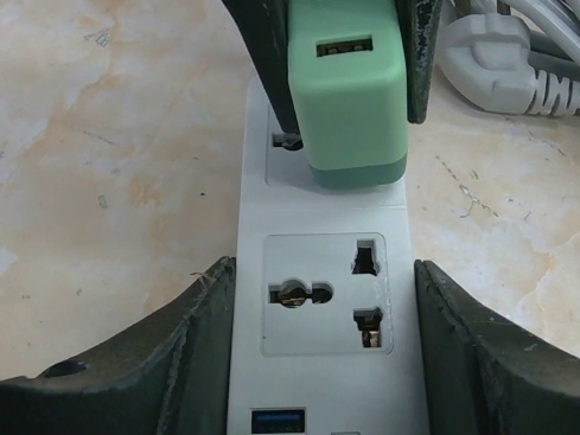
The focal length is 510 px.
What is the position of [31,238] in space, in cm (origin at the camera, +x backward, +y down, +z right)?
(-18.8, 0.7, -9.1)

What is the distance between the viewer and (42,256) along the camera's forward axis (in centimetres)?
18.4

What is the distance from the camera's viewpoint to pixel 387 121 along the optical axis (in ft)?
0.384

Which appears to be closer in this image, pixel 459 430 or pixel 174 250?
pixel 459 430

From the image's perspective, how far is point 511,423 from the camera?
68mm

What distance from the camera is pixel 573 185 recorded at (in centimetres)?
18.2

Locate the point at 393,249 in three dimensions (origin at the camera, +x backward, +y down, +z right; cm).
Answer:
(-13.9, 0.9, 2.8)

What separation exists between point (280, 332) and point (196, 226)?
6.7 cm

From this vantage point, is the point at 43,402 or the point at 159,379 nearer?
the point at 43,402

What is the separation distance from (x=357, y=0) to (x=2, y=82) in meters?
0.176

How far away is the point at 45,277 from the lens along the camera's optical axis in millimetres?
180

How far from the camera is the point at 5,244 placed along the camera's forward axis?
18.7 centimetres

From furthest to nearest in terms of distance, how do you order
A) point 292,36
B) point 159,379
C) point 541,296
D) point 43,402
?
1. point 541,296
2. point 292,36
3. point 159,379
4. point 43,402

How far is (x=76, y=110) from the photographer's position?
0.705 feet

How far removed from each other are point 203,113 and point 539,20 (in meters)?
0.134

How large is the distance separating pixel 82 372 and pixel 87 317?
106 mm

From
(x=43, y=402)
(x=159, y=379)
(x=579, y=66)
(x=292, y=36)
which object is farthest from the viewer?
(x=579, y=66)

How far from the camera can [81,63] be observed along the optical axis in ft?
0.748

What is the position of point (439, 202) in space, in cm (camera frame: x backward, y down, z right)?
(-18.3, -0.6, 5.4)

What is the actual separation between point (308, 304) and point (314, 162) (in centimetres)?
3.7

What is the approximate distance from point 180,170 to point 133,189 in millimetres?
19

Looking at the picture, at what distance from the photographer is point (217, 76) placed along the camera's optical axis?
0.717ft
